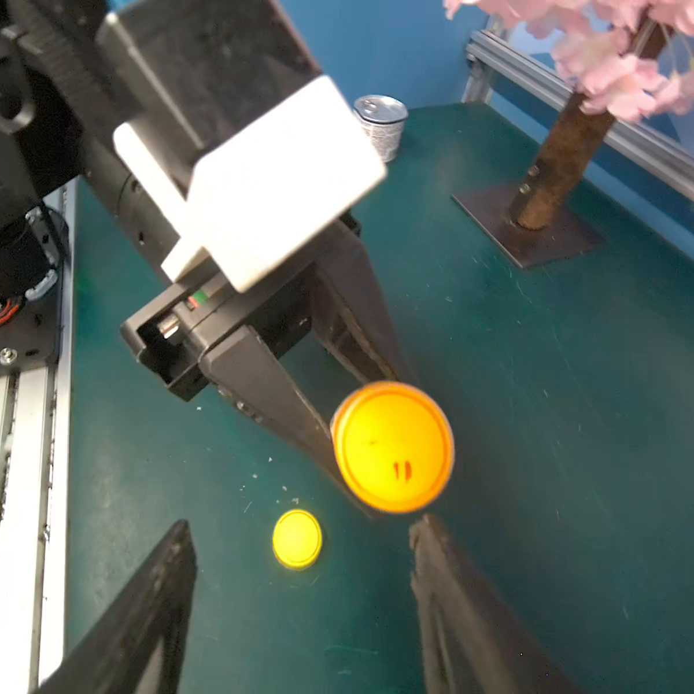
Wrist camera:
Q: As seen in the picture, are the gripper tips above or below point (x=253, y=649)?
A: above
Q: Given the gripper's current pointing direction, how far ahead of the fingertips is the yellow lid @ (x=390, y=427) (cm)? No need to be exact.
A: 3
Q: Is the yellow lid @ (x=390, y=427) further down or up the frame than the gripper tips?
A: up
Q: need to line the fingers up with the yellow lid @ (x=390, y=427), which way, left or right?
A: right
